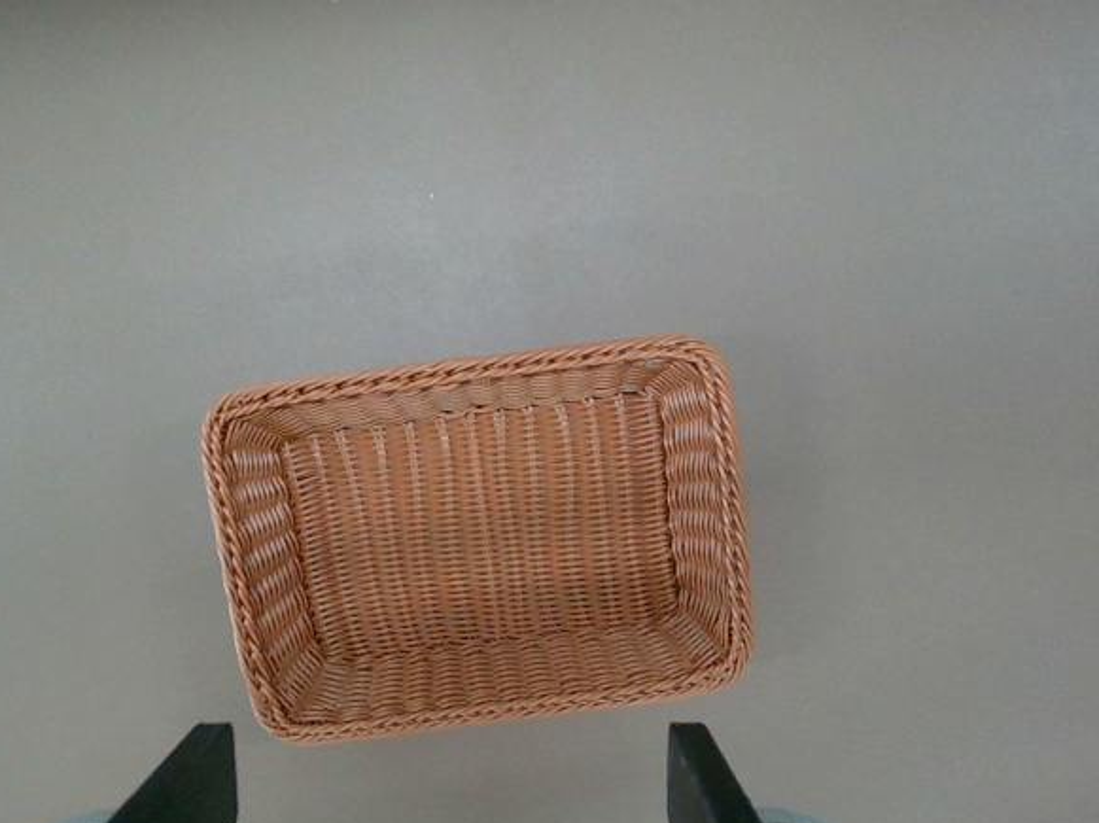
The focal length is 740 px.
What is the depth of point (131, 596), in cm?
54.0
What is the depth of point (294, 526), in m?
0.530
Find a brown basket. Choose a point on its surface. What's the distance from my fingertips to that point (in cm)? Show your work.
Where the fingertips would meet: at (453, 739), depth ≈ 16.4 cm
Brown basket: at (500, 538), depth ≈ 53.7 cm
Ahead = object depth - fingertip depth = 53.7 - 16.4 = 37.3 cm
Right of the fingertips ≈ 1.1 cm
Down from the fingertips ≈ -0.7 cm
Distance = √(ahead² + right² + down²) = √(37.3² + 1.1² + (-0.7)²) = 37.3 cm
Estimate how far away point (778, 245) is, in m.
0.522
